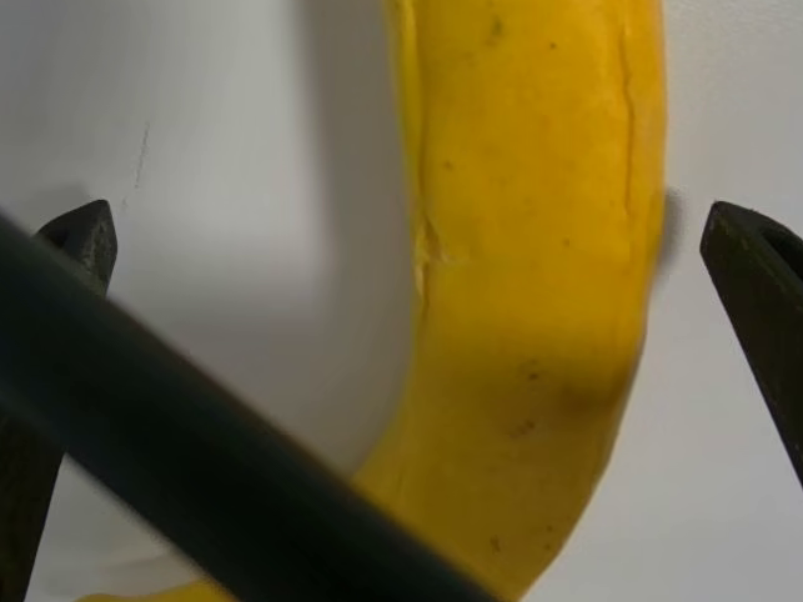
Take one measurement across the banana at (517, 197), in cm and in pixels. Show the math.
Physical size ≈ 3.2 cm
Endpoints: (408, 193), (662, 203)
Size in the image = √((662 - 408)² + (203 - 193)²) = 254 px
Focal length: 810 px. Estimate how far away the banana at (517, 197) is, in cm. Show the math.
Distance from the camera = focal length × physical size / size in the image = 810 × 3.2 / 254 = 10.2 cm
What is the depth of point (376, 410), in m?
0.16
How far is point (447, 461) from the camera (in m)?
0.12
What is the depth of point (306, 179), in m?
0.14
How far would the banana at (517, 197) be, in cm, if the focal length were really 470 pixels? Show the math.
Distance from the camera = focal length × physical size / size in the image = 470 × 3.2 / 254 = 5.9 cm
